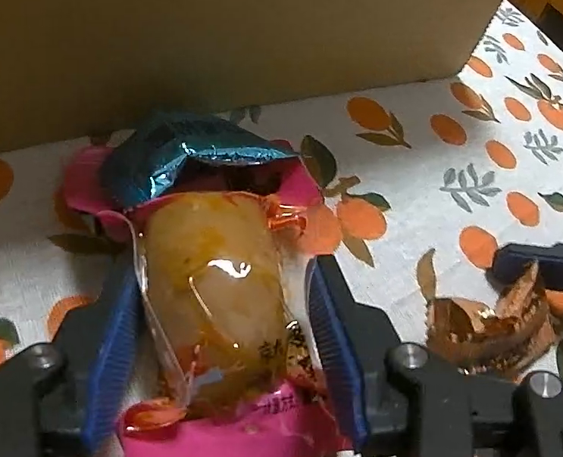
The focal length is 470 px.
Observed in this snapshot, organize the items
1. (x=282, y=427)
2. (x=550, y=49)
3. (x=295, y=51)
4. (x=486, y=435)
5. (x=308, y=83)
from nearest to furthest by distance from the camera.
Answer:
1. (x=486, y=435)
2. (x=282, y=427)
3. (x=295, y=51)
4. (x=308, y=83)
5. (x=550, y=49)

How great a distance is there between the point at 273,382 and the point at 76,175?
9.0cm

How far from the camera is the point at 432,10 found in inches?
7.11

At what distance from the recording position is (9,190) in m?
0.135

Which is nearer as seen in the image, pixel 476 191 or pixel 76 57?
pixel 76 57

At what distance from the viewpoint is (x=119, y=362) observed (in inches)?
3.55

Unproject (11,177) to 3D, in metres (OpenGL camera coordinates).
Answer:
(-0.090, 0.015, -0.138)

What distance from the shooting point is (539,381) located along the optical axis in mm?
74

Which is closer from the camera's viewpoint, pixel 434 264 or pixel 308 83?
pixel 434 264

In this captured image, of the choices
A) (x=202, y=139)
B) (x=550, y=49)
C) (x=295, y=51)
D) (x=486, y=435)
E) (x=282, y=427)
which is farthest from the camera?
(x=550, y=49)

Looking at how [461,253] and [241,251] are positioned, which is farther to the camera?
[461,253]

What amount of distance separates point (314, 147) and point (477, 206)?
0.077 meters

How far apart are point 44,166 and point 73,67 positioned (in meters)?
0.039

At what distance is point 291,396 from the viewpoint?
0.109m

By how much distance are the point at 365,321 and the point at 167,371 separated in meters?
0.046

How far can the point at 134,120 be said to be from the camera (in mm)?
160

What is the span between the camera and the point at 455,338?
0.133 m

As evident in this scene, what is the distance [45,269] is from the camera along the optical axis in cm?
12.6

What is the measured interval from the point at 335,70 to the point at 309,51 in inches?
0.87

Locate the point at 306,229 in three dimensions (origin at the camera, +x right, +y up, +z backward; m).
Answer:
(0.009, 0.000, -0.161)

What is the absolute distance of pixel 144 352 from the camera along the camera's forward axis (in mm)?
122

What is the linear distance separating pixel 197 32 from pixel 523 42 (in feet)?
0.949

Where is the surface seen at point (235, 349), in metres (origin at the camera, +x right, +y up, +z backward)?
(-0.009, -0.026, -0.098)
